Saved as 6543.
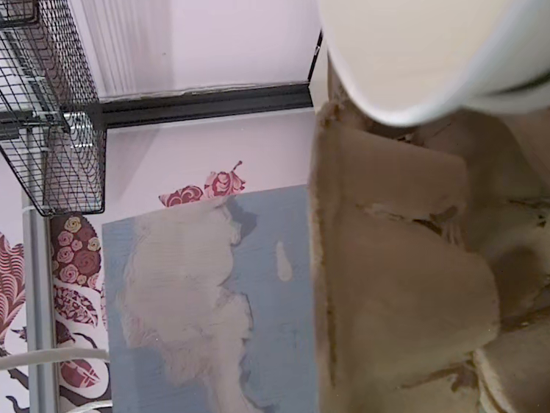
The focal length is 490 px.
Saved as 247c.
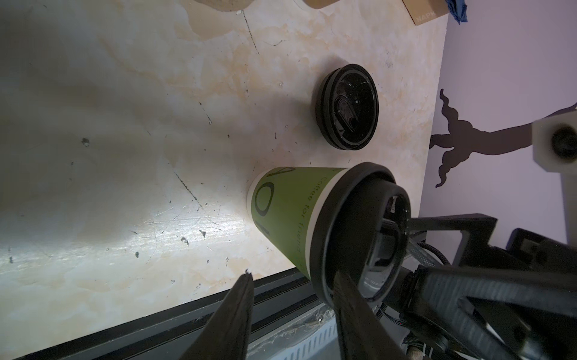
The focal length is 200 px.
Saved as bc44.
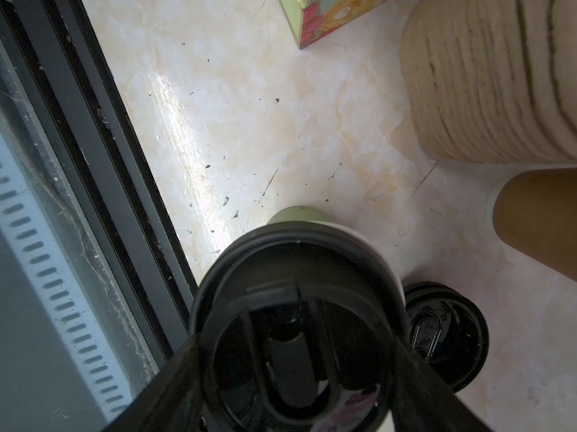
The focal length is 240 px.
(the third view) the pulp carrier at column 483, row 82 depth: 0.100 m.
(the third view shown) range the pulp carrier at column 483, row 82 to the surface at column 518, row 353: 0.291 m.
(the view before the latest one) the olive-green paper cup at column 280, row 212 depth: 0.142 m.
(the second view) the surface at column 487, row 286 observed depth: 0.091 m.
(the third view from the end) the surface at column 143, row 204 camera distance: 0.783 m.
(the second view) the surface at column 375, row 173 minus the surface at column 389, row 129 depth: -0.243 m.
